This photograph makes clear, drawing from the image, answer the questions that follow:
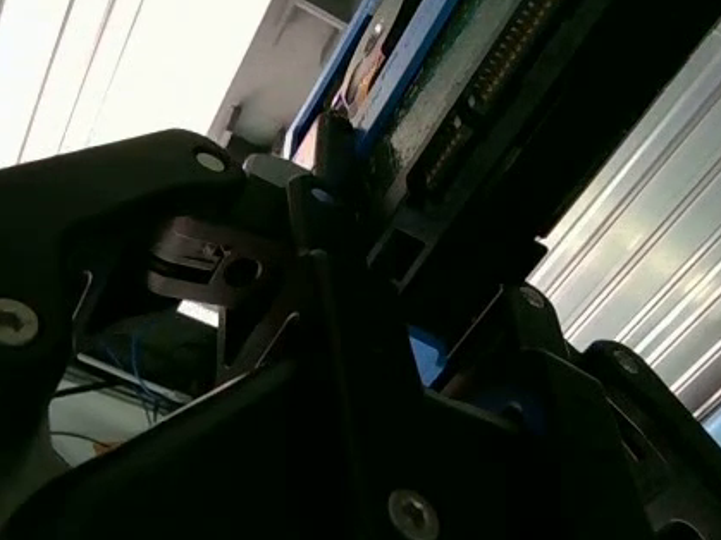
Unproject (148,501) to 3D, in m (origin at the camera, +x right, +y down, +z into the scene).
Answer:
(-0.020, 0.021, 0.063)

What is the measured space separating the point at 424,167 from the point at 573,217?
41.1 centimetres

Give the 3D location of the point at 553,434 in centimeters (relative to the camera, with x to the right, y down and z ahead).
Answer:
(2.5, 2.1, 9.0)

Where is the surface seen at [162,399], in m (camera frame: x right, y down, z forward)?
(-0.404, 0.264, 1.390)

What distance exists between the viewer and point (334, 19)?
38.3 cm

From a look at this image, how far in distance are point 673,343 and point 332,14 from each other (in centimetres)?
39.2

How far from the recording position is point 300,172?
131 mm

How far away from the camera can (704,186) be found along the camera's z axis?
495 mm

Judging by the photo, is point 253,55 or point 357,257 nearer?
point 357,257

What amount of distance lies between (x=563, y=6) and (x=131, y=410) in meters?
1.54

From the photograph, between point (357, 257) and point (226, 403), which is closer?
point (226, 403)

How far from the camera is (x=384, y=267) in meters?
0.13

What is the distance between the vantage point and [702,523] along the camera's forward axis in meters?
0.10

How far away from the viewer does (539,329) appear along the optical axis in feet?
0.39

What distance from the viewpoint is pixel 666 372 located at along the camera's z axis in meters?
0.59

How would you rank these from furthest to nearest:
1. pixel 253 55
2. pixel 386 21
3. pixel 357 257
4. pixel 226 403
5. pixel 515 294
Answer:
1. pixel 253 55
2. pixel 386 21
3. pixel 515 294
4. pixel 357 257
5. pixel 226 403

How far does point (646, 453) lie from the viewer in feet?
0.36

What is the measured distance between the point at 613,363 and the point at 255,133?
1.210 ft

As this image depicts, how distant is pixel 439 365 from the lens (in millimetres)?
131

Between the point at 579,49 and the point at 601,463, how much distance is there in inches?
2.49

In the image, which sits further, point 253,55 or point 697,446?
point 253,55

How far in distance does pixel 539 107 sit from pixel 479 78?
0.44 inches

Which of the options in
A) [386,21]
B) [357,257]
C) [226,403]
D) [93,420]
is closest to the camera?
[226,403]
